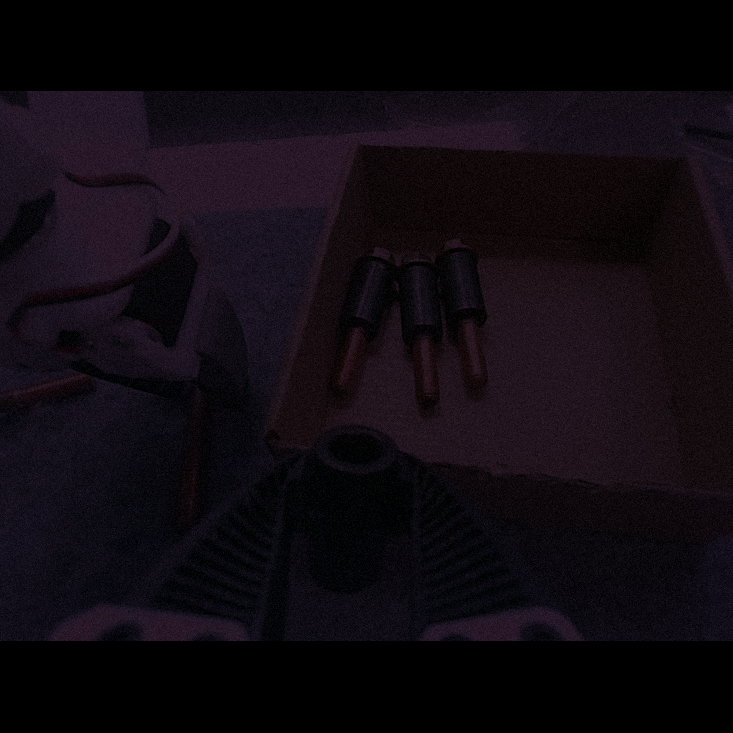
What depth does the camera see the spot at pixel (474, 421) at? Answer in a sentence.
As far as I can tell, the spot at pixel (474, 421) is 8.4 inches from the camera.
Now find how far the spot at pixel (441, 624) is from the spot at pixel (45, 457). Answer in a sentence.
The Euclidean distance from the spot at pixel (45, 457) to the spot at pixel (441, 624) measures 8.0 inches.
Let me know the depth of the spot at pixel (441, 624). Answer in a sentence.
As far as I can tell, the spot at pixel (441, 624) is 3.0 inches from the camera.
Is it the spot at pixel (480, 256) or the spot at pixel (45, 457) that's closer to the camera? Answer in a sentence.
Comparing the spot at pixel (480, 256) and the spot at pixel (45, 457), the smaller distance from the camera belongs to the spot at pixel (45, 457).
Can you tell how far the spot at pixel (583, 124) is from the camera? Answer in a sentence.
The z-distance from the camera to the spot at pixel (583, 124) is 12.8 inches.
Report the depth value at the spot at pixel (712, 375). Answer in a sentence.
The depth of the spot at pixel (712, 375) is 7.4 inches.
